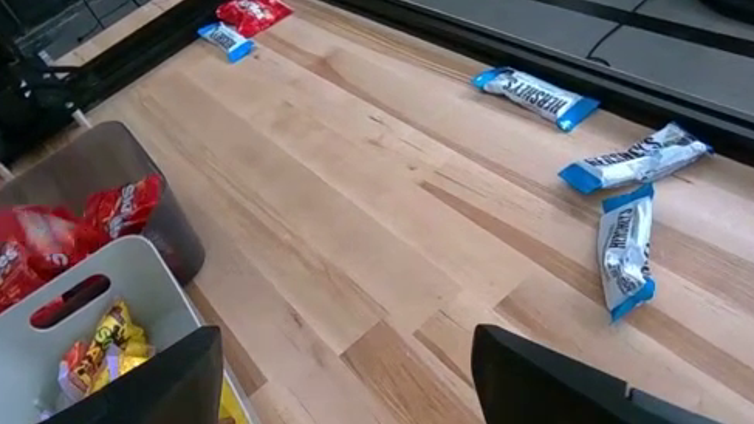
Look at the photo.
Input: Tell me the horizontal and vertical moves to align the end effector with the black frame rail at 753,141.
Output: 0.265 m right and 0.016 m up.
Input: Please tell me the depth of the black frame rail at 753,141 as seen from the camera.
Output: Roughly 0.307 m from the viewpoint.
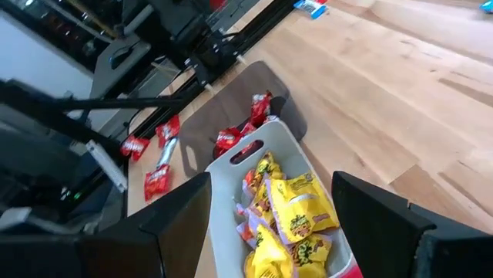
Input: Please tell me the depth of the red candy packet at 260,103 as seen from the camera.
Output: Roughly 0.421 m from the viewpoint.
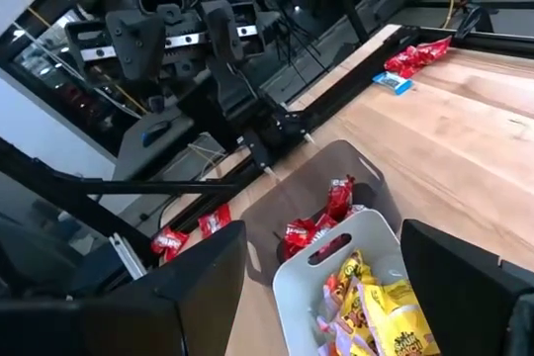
Input: Please tell me the depth of the brown bin at 295,201 as seen from the camera.
Output: Roughly 0.486 m from the viewpoint.
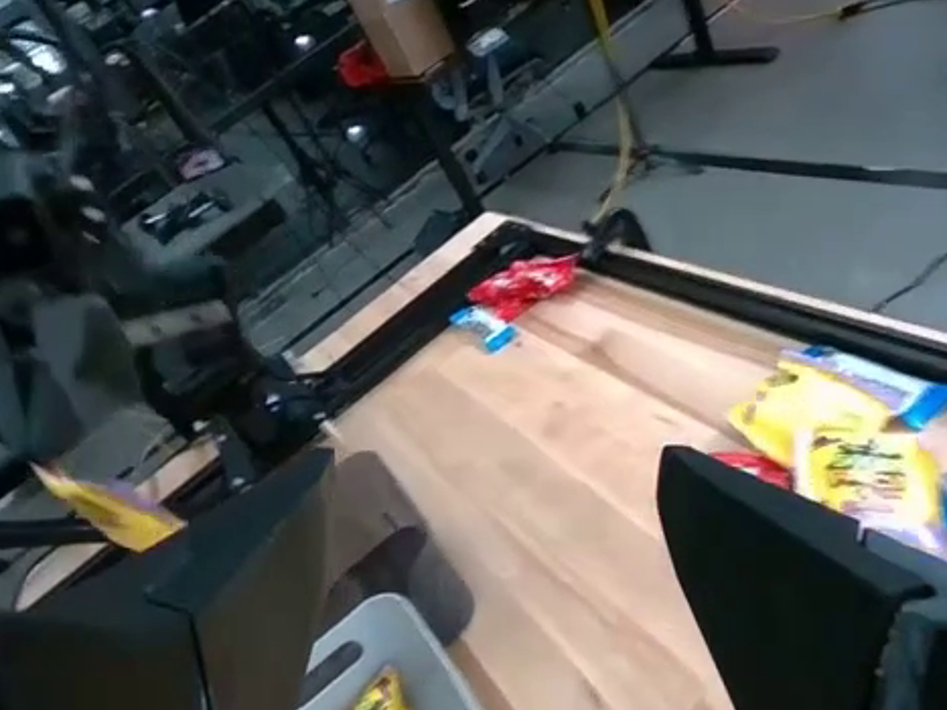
Input: Please tell me the depth of the yellow candy packet at 866,471 as seen from the camera.
Output: Roughly 0.366 m from the viewpoint.
